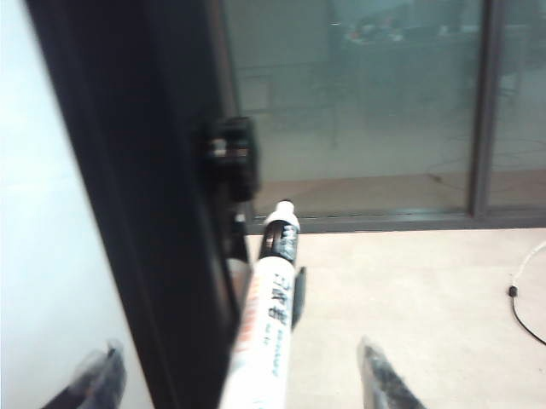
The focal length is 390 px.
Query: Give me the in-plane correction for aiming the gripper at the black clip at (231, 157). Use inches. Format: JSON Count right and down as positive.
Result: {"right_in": -0.1, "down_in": -1.7}
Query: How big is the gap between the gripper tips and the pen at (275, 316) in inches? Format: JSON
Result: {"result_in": 0.6}
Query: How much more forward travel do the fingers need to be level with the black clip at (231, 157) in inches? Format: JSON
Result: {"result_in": 0.8}
